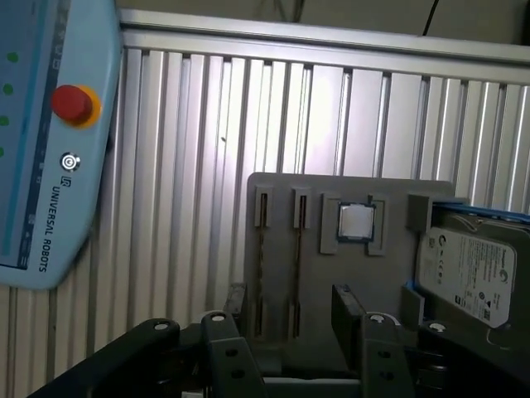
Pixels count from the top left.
width across the chip: 0.033 m
estimated depth of the chip: 0.312 m
